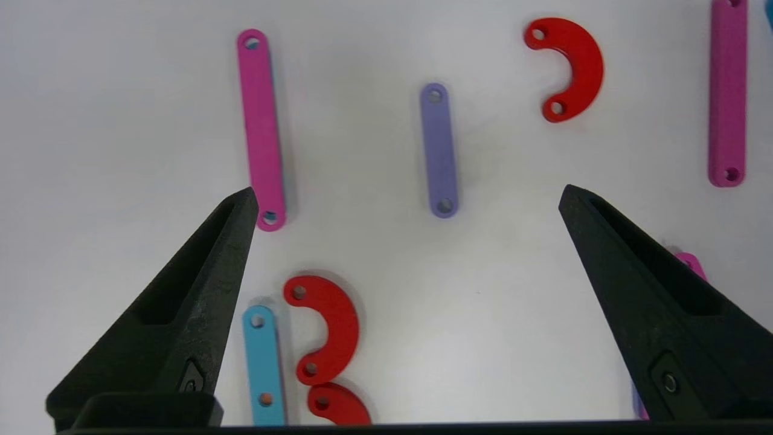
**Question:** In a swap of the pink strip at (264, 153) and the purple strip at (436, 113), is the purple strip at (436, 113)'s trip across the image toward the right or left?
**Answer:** Left

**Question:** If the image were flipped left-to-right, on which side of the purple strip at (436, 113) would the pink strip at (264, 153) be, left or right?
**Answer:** Right

